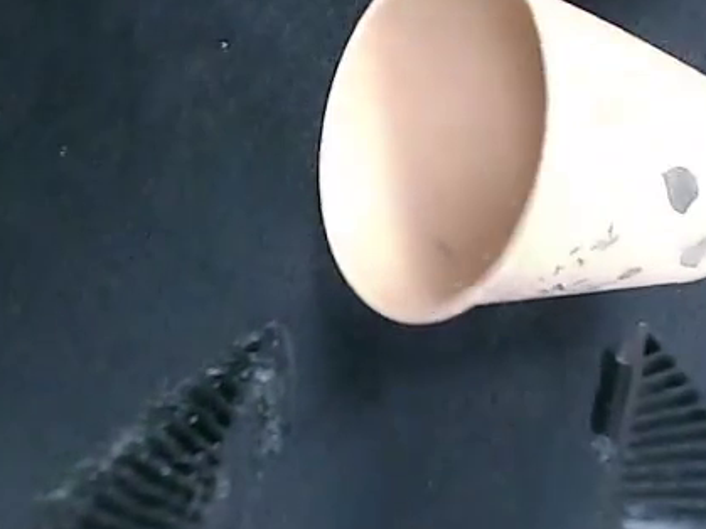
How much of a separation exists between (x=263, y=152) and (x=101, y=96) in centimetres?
3.9

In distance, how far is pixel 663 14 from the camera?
0.228m

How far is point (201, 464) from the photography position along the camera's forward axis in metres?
0.101

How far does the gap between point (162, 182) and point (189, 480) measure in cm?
9.4

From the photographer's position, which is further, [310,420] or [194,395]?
[310,420]

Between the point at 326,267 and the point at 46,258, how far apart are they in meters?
0.068

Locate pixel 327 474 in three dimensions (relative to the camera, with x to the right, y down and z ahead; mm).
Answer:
(-7, 58, 214)

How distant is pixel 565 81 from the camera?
12.5cm

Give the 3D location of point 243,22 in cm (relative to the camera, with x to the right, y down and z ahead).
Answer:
(-2.5, -5.6, 17.7)

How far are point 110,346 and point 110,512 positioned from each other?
0.094 metres

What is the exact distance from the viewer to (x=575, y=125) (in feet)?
0.416

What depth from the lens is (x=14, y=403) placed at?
174 millimetres

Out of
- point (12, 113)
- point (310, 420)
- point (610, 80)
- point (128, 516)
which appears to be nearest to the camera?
point (128, 516)

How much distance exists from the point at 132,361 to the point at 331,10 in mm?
97

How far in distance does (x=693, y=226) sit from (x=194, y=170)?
11.1 cm

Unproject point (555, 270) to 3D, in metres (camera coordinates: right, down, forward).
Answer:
(0.038, 0.001, 0.143)

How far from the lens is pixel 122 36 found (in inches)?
6.55

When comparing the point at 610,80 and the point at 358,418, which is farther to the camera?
the point at 358,418

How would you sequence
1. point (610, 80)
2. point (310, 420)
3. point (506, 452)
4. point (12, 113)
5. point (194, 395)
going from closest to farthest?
point (194, 395) < point (610, 80) < point (12, 113) < point (310, 420) < point (506, 452)

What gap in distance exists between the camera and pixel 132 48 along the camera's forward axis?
168 millimetres

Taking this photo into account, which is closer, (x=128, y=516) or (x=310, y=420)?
(x=128, y=516)

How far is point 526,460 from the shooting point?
0.245m

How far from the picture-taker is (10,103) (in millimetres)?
160
